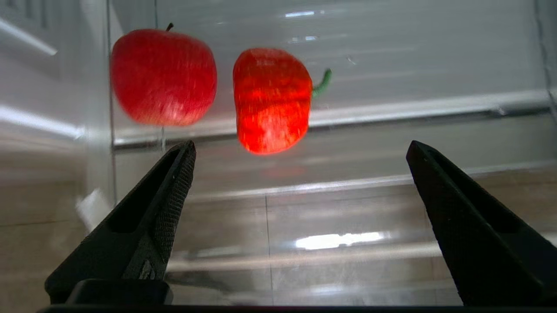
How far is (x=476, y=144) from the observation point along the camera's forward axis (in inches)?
12.39

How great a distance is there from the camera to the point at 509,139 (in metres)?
0.310

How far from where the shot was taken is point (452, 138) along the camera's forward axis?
0.318 meters
